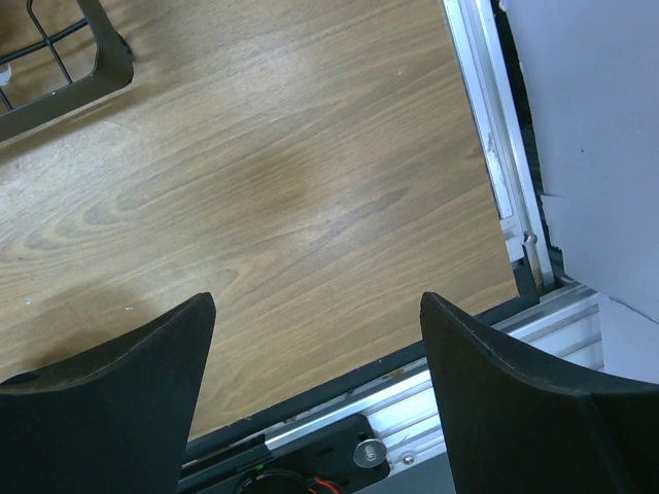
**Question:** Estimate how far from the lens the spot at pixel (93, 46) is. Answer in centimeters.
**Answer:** 23.9 cm

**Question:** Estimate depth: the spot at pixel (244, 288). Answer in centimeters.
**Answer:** 29.6 cm

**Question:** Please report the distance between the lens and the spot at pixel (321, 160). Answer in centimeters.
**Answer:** 27.9 cm

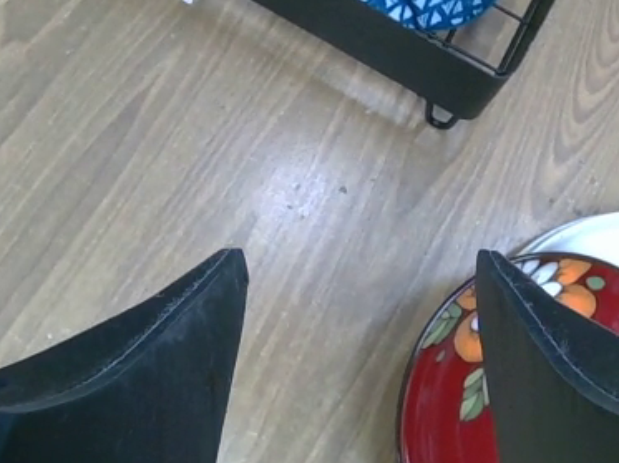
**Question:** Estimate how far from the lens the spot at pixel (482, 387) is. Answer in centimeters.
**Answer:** 29.0 cm

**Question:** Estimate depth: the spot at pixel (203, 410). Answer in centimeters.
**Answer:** 12.1 cm

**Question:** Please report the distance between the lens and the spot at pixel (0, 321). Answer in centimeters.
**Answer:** 31.1 cm

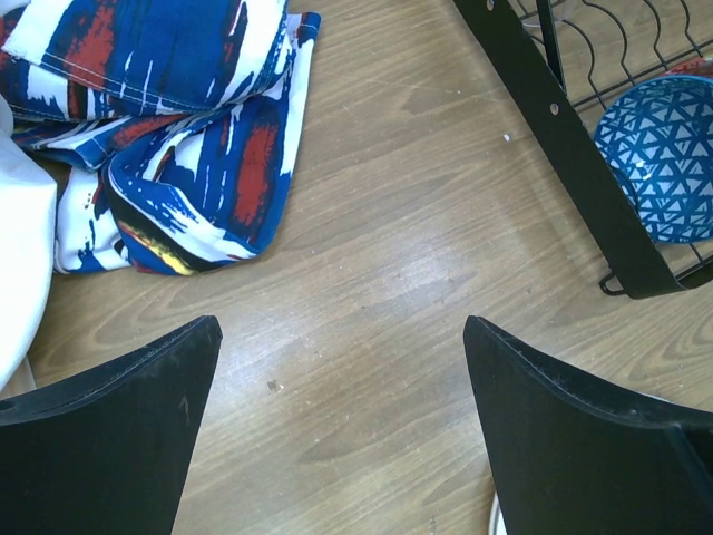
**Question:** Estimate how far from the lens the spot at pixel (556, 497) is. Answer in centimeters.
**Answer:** 8.2 cm

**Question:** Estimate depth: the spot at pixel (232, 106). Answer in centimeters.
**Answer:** 35.0 cm

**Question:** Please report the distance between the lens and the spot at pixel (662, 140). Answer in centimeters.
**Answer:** 31.5 cm

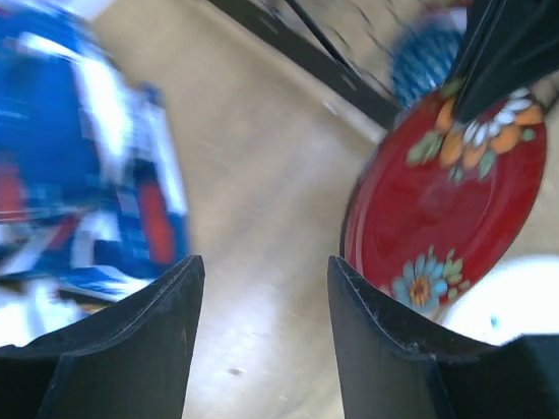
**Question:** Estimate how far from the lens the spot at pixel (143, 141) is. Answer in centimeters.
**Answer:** 41.2 cm

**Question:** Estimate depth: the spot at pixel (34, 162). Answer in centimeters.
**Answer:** 34.2 cm

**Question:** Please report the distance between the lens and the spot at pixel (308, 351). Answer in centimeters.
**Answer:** 37.1 cm

